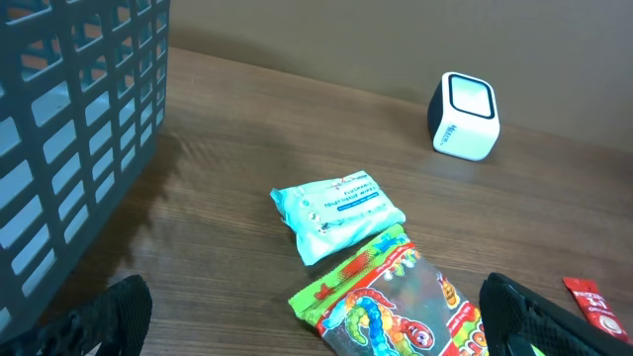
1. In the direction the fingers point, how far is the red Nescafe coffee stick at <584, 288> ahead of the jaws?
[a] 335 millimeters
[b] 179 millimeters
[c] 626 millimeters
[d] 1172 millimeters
b
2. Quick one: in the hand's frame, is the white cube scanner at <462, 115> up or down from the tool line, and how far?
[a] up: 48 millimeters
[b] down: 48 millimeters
b
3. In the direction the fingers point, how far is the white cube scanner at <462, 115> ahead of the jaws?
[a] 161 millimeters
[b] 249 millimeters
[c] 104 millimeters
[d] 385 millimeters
d
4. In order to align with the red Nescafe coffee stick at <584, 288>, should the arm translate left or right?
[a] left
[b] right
b
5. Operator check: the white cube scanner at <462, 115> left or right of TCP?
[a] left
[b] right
b
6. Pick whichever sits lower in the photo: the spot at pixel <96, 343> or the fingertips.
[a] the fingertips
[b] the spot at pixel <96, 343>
b
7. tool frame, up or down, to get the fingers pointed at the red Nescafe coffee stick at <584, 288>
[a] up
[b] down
b
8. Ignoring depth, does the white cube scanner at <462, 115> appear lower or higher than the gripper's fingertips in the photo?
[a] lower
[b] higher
b
